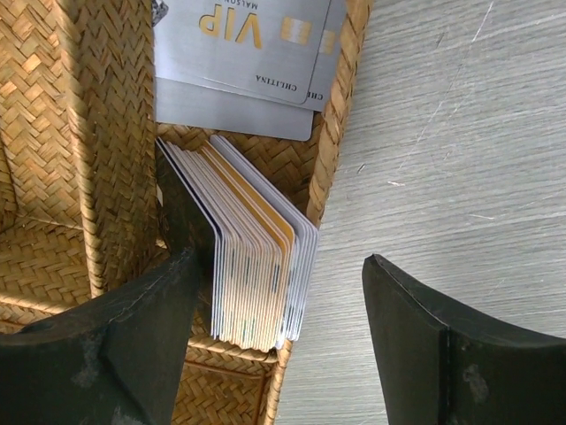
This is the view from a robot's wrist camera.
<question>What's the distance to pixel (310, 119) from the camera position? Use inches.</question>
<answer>About 6.7 inches</answer>
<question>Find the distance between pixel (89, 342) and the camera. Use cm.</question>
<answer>About 6.7 centimetres</answer>
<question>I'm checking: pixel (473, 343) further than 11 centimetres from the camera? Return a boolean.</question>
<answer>False</answer>
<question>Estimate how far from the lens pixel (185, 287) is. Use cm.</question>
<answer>About 12.8 centimetres</answer>
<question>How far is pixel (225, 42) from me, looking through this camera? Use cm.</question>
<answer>About 15.8 centimetres</answer>
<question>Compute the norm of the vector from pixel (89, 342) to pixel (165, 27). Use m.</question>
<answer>About 0.136 metres</answer>
